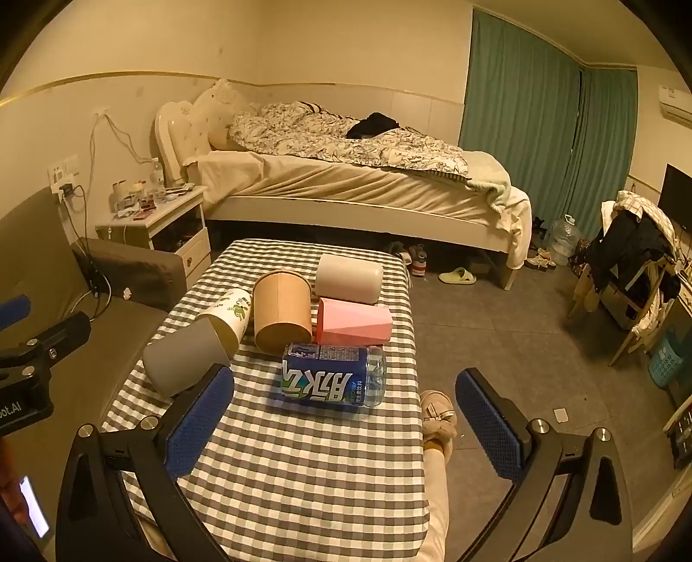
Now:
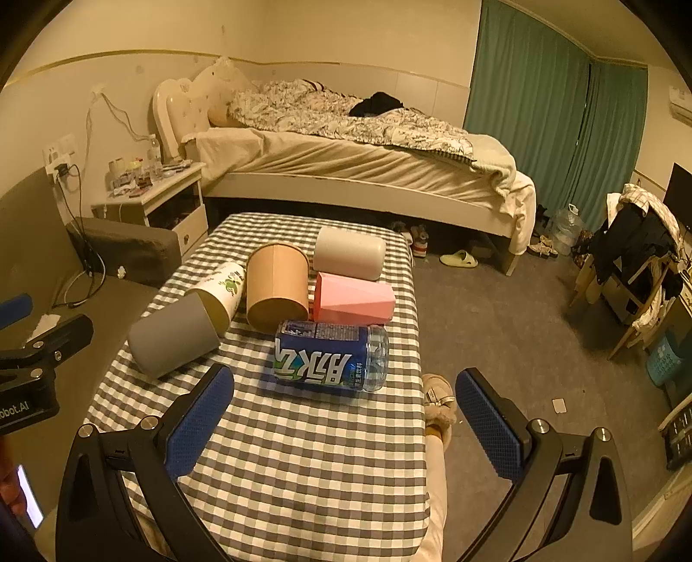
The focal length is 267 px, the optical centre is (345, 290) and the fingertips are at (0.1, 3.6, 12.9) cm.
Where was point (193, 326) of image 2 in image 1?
[205, 348]
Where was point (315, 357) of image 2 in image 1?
[320, 376]
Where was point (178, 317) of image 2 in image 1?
[190, 340]
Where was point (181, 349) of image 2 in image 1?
[193, 369]
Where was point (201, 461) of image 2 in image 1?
[213, 472]
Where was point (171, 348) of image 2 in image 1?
[183, 369]
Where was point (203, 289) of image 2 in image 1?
[214, 315]
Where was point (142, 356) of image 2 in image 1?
[155, 376]
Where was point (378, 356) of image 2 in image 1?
[376, 374]
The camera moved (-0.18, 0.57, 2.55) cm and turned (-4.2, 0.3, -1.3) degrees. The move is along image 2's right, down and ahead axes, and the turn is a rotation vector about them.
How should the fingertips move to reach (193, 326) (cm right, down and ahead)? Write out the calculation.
Same point in image 1: (205, 348)
Lens distortion: too large to triangulate
Estimated depth ~ 24.8 cm
Right of the camera ~ -16.1 cm
Down from the camera ~ 3.8 cm
From the fingertips = (right, down, depth) - fingertips = (-16.1, 3.8, 24.8) - (0.1, 3.6, 12.9) = (-16.2, 0.2, 11.9) cm
Between the fingers? no
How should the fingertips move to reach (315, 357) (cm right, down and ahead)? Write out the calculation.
Same point in image 1: (320, 376)
Lens distortion: small
Corrected for the turn = (320, 376) rotated by (4.2, -0.3, 1.3) degrees = (317, 354)
Shift in y = 354 - 357 = -3 px, too small to triangulate
Estimated depth ~ 23.9 cm
Right of the camera ~ -2.8 cm
Down from the camera ~ 6.2 cm
From the fingertips = (right, down, depth) - fingertips = (-2.8, 6.2, 23.9) - (0.1, 3.6, 12.9) = (-2.9, 2.6, 11.0) cm
Between the fingers? no
